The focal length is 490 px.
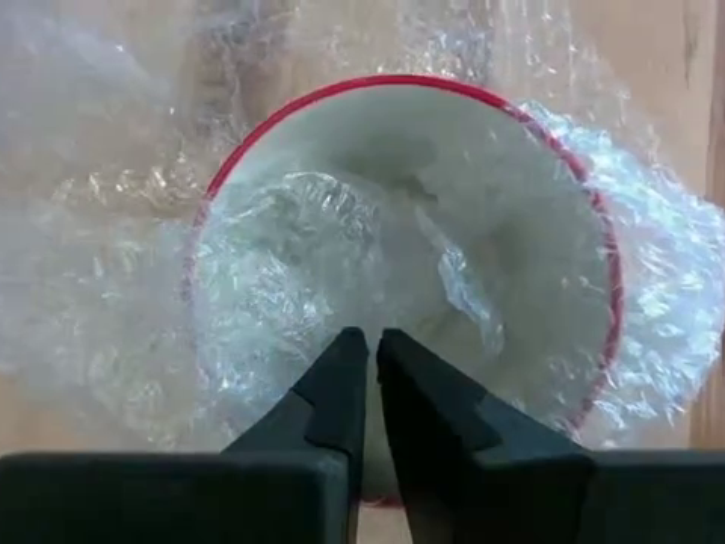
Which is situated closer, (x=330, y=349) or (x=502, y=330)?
(x=330, y=349)

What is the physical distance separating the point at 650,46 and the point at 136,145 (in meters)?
0.194

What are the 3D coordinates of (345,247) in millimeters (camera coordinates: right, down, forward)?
(-5, -7, 142)

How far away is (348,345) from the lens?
96 mm

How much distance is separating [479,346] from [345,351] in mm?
57

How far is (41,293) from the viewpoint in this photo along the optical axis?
176 millimetres

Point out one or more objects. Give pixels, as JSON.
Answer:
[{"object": "red-rimmed white mug", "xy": [408, 272]}]

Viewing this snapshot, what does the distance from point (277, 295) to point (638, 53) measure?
0.156 metres

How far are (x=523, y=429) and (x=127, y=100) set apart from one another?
188 millimetres

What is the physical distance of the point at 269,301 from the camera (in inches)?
5.44

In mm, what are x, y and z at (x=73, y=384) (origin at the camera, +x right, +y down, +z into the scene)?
(-105, 41, 171)

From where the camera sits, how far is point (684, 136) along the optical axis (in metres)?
0.173

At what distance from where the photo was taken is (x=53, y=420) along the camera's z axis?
16.9cm

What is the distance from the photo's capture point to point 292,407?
0.069 meters

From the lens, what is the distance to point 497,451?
2.32 inches

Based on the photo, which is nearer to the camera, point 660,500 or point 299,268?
point 660,500

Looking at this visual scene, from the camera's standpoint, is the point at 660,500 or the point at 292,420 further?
the point at 292,420

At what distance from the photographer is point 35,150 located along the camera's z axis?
185 mm
